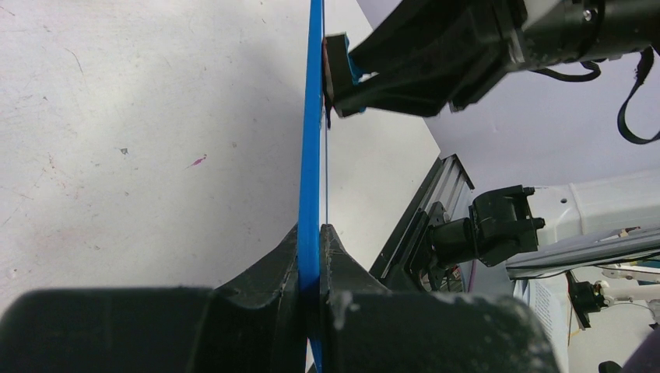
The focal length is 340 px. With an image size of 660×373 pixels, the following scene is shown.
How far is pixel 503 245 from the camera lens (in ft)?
1.375

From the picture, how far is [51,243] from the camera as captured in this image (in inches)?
7.32

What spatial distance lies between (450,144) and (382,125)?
0.874 ft

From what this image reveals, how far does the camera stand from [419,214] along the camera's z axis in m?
0.524

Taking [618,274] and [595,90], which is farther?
[618,274]

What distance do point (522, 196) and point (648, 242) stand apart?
39.6 cm

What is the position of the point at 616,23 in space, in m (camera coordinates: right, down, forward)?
(0.175, -0.101, 0.202)

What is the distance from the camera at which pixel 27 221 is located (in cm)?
18.1

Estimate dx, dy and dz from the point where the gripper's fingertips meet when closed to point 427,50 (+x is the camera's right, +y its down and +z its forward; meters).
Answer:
(0.066, -0.103, 0.056)

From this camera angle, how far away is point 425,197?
56.9 centimetres

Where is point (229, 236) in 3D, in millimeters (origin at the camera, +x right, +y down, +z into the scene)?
(-79, 37, 270)

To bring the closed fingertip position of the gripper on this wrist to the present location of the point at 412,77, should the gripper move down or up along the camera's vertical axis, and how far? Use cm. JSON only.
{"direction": "up", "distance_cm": 9.0}

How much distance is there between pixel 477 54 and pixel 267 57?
0.878 ft

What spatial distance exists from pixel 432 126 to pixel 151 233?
636 mm

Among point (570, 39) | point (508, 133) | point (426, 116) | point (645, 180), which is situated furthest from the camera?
point (508, 133)

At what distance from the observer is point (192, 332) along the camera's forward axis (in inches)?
1.33

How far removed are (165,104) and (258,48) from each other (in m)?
0.153

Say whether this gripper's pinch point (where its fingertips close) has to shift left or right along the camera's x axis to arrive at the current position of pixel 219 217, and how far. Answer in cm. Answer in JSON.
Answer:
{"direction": "left", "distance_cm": 8.2}

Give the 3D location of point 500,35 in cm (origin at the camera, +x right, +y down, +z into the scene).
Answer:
(8.9, -8.0, 17.2)

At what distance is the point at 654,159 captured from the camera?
58.1 cm

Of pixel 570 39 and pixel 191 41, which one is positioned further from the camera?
pixel 191 41

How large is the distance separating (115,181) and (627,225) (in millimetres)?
506

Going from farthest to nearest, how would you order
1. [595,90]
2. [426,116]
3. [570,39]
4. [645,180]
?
[595,90] → [645,180] → [426,116] → [570,39]

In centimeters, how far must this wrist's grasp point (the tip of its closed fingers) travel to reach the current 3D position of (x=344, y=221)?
23.9

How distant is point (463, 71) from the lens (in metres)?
0.202

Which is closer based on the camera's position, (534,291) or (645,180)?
(645,180)

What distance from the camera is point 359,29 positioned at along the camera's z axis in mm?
614
